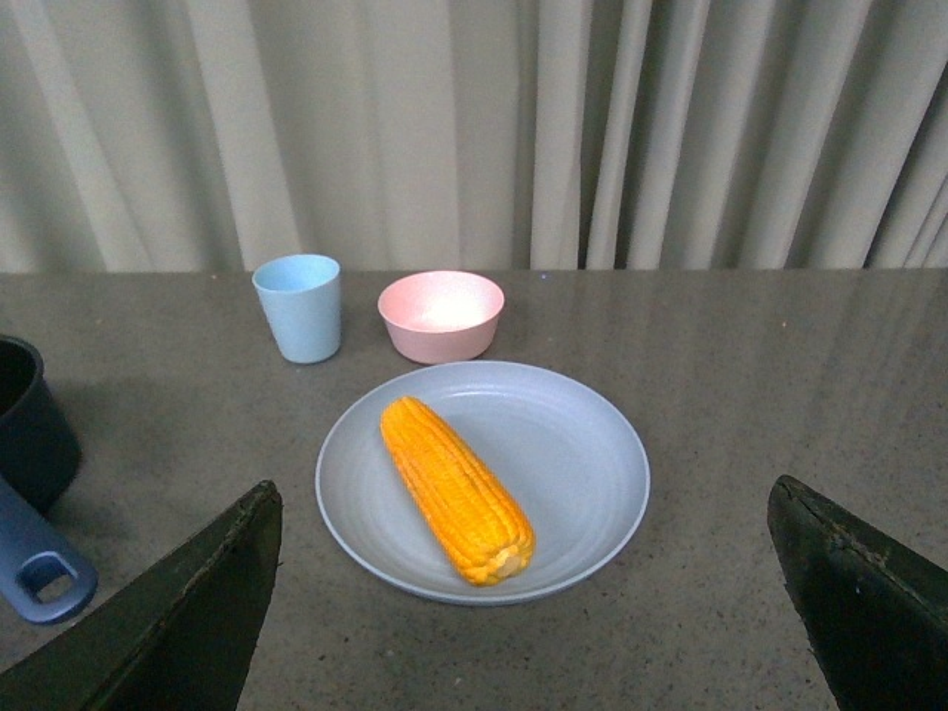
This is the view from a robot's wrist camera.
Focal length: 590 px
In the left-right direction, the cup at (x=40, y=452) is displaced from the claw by 0.303 metres left.
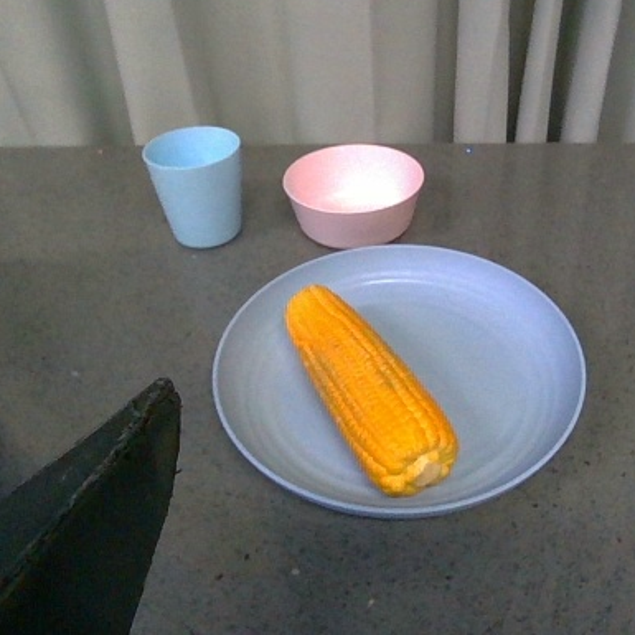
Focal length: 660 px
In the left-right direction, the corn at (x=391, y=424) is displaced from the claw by 0.010 metres left.
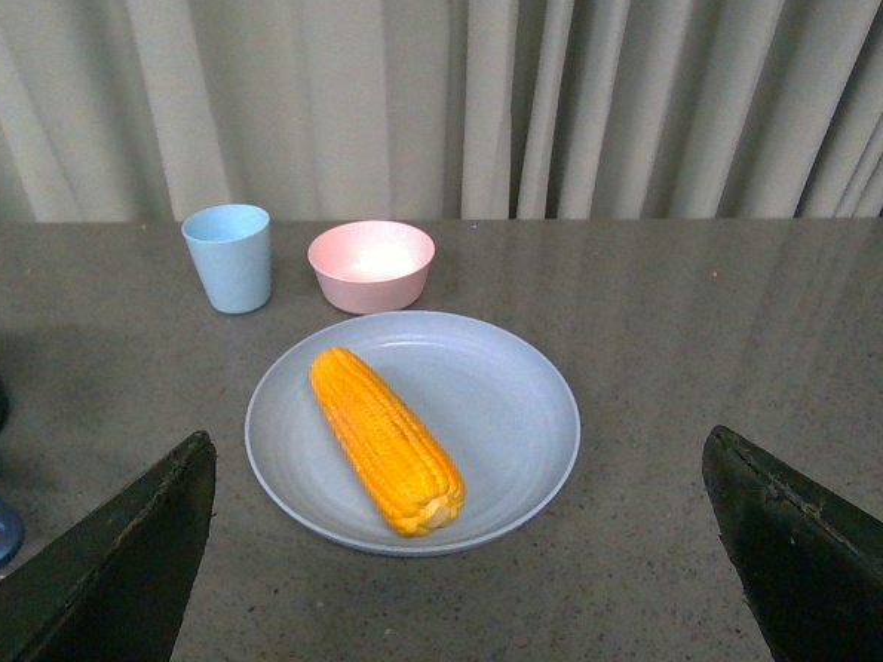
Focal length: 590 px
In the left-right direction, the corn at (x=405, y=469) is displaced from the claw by 0.010 metres left.
